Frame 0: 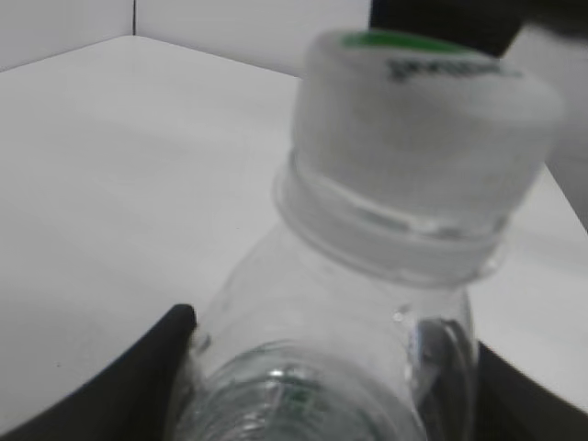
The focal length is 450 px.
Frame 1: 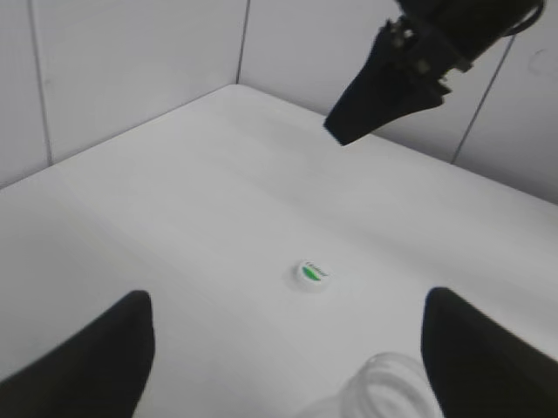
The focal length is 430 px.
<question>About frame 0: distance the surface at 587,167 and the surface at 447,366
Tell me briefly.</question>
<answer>Close to 683 mm.</answer>
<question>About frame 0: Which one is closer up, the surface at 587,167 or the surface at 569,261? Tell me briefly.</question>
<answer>Closer: the surface at 569,261</answer>
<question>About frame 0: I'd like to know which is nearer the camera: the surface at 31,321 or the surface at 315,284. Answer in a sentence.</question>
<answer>I'd say the surface at 31,321.</answer>
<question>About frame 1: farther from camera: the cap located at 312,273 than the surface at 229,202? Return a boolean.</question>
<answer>false</answer>
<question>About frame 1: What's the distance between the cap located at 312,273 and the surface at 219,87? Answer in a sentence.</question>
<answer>It's about 461 mm.</answer>
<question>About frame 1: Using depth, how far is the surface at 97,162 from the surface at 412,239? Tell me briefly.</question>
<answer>383 mm or so.</answer>
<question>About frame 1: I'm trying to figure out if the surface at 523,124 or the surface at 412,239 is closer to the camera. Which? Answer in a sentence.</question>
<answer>That's the surface at 412,239.</answer>
